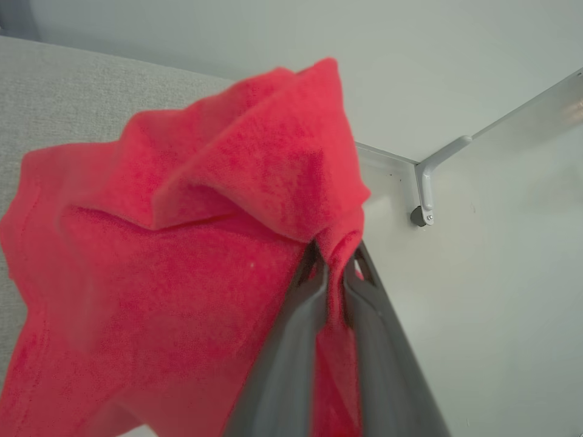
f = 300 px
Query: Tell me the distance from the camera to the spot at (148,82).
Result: about 0.284 m
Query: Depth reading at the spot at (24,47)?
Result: about 0.248 m
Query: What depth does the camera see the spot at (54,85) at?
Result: about 0.244 m
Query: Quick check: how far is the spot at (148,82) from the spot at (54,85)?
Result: about 0.070 m
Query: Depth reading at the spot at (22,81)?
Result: about 0.235 m
